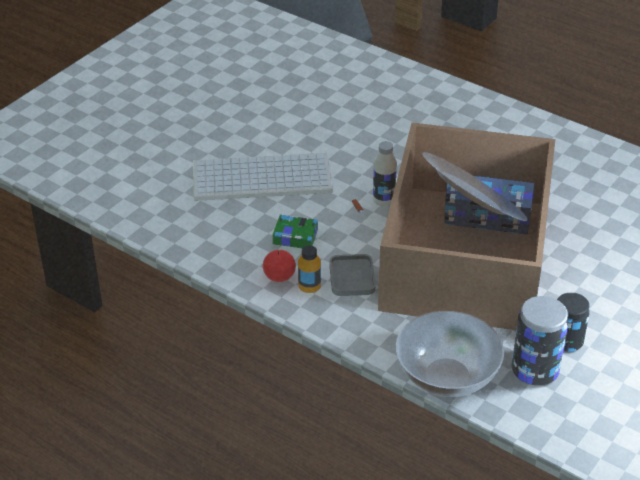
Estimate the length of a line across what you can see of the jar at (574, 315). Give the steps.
Physical size: about 11.0 cm
Endpoints: (572, 292), (578, 348)
Apparent size = sqrt((578 - 572)^2 + (348 - 292)^2) = 56 px
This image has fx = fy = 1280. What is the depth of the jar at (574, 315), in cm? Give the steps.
Depth = focal length * physical size / apparent size = 1280 * 11.0 / 56 = 251.4 cm
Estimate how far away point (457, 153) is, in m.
2.708
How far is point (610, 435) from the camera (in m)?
2.271
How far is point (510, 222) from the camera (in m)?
2.651
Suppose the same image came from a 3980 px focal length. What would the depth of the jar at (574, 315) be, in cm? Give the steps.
Depth = focal length * physical size / apparent size = 3980 * 11.0 / 56 = 781.8 cm
